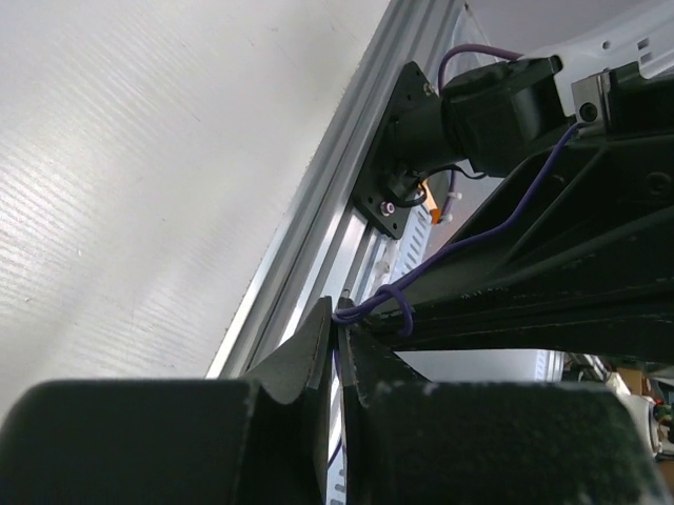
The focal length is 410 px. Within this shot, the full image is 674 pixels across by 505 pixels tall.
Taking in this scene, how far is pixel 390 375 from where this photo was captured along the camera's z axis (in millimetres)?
80

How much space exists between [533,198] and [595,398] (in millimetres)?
110

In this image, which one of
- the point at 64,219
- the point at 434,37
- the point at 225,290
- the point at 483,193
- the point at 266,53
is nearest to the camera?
the point at 64,219

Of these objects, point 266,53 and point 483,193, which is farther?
point 483,193

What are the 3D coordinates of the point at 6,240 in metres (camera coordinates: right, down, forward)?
(-0.154, -0.009, 0.189)

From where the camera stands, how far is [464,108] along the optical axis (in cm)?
32.4

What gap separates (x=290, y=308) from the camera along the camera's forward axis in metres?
0.306

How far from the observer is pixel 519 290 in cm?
9.7

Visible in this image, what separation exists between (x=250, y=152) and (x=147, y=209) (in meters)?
0.087

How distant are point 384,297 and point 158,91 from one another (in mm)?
213

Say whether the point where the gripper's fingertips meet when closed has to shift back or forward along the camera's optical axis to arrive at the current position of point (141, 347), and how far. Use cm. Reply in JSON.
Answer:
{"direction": "forward", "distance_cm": 7.8}

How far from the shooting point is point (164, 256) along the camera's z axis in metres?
0.242

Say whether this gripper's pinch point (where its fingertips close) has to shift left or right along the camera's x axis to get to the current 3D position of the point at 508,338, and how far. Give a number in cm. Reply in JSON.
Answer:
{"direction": "right", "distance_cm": 4.4}

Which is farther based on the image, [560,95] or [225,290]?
[560,95]

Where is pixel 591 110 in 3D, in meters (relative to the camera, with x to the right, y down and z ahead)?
(0.077, -0.046, 0.126)

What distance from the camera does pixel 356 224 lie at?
366 mm

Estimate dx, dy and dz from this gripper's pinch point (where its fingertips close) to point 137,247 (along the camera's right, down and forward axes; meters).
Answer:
(-0.112, -0.023, 0.081)

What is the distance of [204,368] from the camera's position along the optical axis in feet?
0.830

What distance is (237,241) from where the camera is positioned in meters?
0.279

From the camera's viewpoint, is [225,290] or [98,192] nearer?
[98,192]

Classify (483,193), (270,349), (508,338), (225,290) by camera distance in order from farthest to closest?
(483,193), (270,349), (225,290), (508,338)

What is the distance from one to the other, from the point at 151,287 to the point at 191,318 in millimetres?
30

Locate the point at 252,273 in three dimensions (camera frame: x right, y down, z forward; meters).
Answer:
(-0.061, 0.010, 0.285)

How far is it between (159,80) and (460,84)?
223 mm

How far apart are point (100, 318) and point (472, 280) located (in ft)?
0.633

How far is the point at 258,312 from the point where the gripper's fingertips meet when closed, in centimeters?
14.9

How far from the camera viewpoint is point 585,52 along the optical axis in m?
0.303
